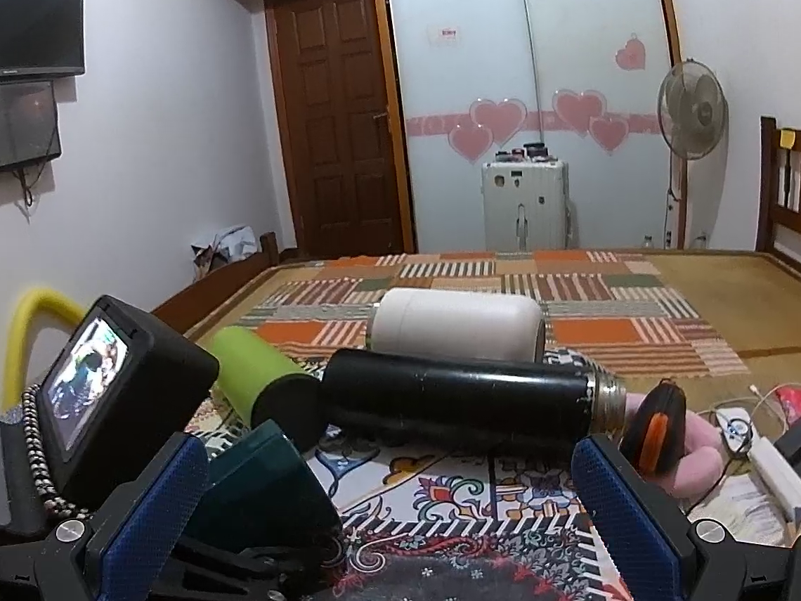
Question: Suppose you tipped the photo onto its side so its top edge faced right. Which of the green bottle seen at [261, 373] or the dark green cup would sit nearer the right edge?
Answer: the green bottle

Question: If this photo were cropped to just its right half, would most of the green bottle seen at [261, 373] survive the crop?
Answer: no

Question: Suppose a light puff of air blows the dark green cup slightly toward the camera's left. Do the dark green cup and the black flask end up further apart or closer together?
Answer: further apart

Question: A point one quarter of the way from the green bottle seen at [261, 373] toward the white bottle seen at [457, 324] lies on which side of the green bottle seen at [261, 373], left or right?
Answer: right

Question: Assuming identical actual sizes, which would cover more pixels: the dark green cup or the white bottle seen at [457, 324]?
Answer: the dark green cup

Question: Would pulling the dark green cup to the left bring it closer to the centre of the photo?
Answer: no

